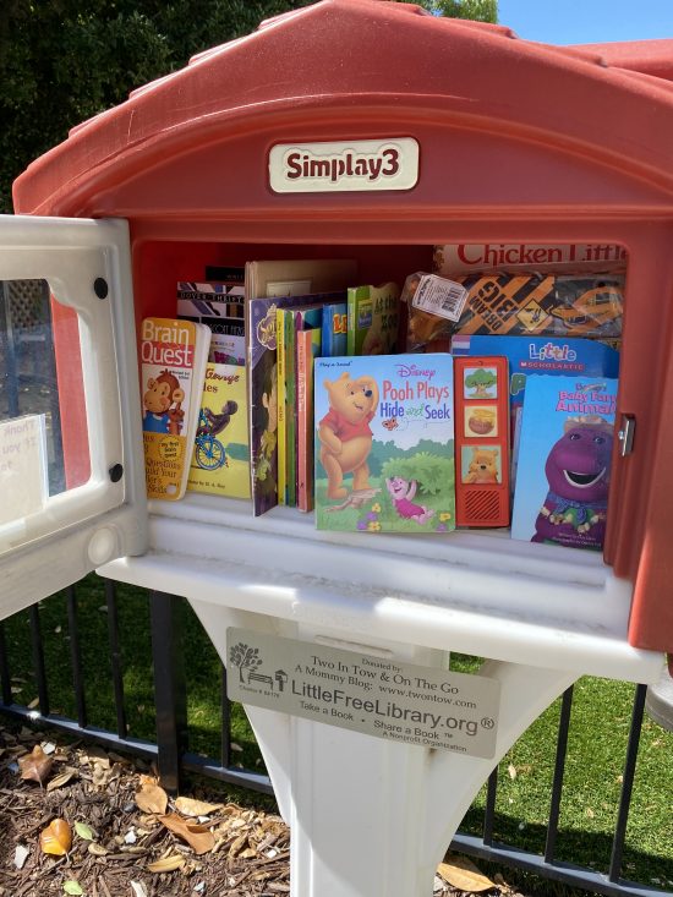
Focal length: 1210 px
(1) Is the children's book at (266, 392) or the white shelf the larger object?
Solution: white shelf
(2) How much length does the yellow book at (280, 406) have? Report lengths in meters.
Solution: 0.20
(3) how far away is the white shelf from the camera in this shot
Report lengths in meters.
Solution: 1.15
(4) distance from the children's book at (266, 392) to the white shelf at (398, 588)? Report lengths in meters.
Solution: 0.24
